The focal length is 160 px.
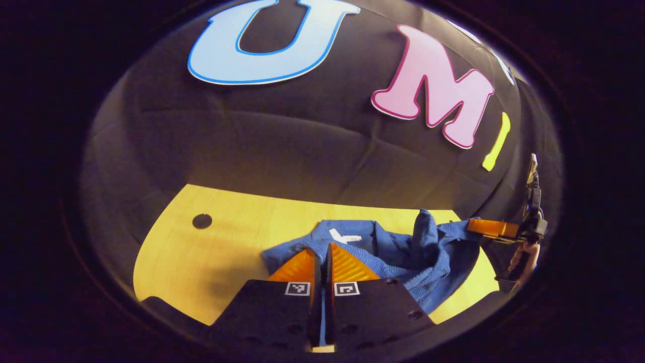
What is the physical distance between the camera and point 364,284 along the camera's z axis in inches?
2.86

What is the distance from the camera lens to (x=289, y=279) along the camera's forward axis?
85 millimetres

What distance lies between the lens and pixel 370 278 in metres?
0.083

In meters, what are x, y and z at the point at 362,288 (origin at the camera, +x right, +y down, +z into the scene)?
(0.022, 0.063, 0.069)

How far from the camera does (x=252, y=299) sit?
0.189ft

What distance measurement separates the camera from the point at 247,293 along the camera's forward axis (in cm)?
6.2

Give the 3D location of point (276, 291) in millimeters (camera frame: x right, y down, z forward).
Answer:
(-25, 64, 67)

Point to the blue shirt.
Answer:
[403, 252]

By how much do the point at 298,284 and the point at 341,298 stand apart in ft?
0.086

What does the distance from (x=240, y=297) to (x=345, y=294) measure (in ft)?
0.185

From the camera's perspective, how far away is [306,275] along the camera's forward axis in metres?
0.090

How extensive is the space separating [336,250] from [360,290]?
5.7 cm

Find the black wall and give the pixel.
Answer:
(302, 152)

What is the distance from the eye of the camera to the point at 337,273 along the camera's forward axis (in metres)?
0.092

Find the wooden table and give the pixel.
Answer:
[216, 252]

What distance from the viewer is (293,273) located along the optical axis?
0.093m
